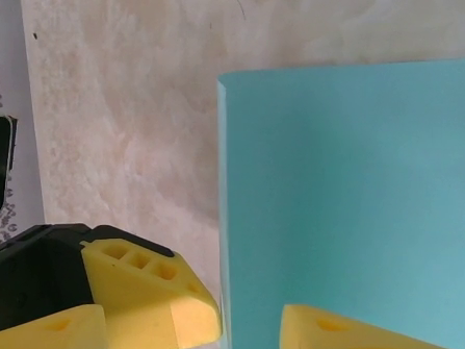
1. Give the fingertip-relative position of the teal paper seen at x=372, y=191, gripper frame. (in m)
right 0.064 / up 0.003 / forward 0.058
